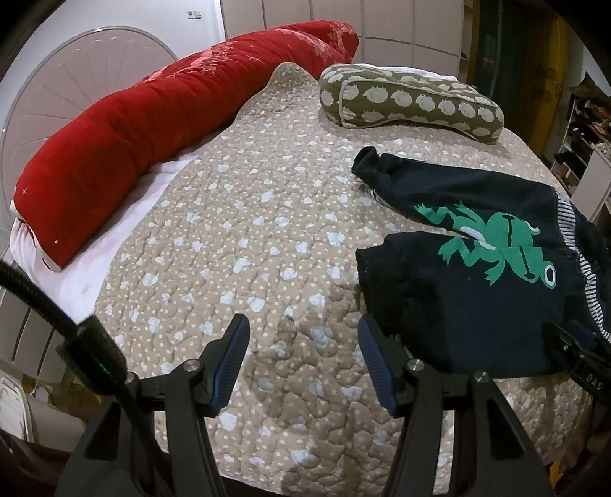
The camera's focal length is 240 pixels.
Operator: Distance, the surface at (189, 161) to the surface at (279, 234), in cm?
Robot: 24.1cm.
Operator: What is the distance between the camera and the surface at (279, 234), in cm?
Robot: 22.9cm.
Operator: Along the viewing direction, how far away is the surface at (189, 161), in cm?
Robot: 33.6cm.
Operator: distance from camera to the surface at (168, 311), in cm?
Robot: 17.5cm.
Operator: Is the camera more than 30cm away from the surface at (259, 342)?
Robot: No.
